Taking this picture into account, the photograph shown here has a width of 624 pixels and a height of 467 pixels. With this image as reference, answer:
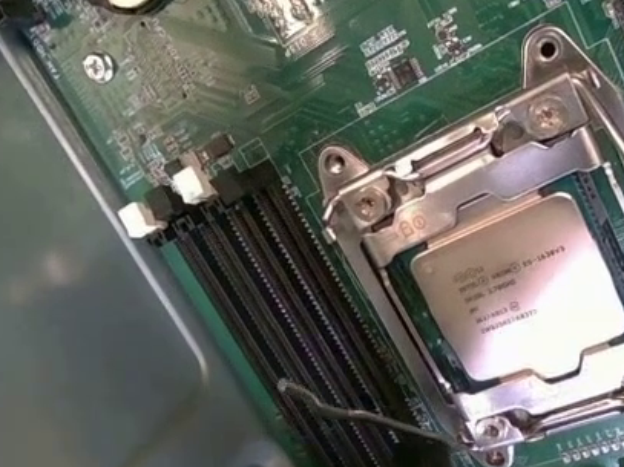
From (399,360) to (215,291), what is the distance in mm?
56

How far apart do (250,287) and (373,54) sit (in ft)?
0.228

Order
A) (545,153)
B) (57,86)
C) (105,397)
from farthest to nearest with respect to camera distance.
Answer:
(57,86) > (105,397) > (545,153)

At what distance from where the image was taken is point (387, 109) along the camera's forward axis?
0.147 metres

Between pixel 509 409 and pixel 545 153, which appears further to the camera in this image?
pixel 509 409

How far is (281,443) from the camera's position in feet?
0.622

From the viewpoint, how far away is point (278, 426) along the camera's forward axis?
0.187 metres

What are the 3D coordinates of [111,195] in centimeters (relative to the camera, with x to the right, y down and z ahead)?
(-5.7, -1.0, 17.9)

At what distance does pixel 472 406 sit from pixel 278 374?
5.8 cm

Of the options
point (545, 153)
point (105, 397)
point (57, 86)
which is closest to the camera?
point (545, 153)

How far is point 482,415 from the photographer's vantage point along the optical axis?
0.154 m

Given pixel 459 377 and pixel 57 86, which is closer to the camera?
pixel 459 377

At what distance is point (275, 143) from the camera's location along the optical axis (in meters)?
0.160

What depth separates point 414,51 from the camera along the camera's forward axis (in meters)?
0.140

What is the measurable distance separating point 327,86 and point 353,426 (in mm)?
97

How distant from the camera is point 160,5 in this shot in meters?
0.160

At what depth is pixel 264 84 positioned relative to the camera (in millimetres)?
156

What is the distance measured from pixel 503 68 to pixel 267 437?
0.129 meters

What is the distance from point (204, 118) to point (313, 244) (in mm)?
43

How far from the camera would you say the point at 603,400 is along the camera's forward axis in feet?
0.467

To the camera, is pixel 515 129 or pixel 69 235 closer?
pixel 515 129

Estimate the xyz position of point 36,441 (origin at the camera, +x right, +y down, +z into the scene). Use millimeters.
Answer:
(-59, 45, 131)

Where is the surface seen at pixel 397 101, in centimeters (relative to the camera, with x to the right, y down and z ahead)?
(2.1, -3.1, 14.5)
